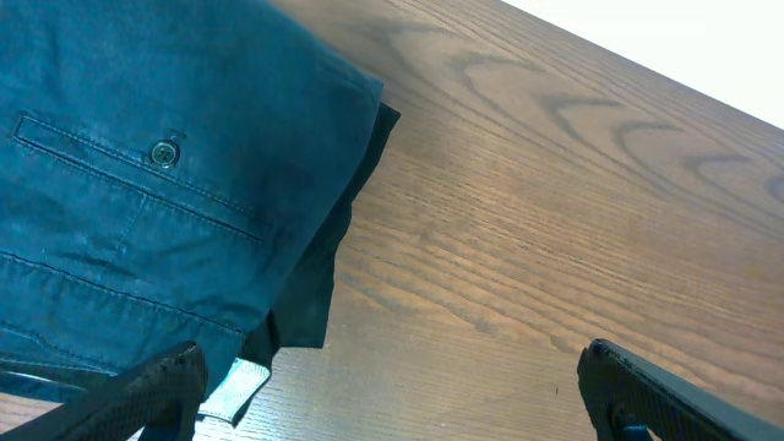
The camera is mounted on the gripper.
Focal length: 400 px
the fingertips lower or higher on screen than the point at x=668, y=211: lower
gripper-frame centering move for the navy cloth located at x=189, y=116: 11.3 cm left / 2.8 cm up
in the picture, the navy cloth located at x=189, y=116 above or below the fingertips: above
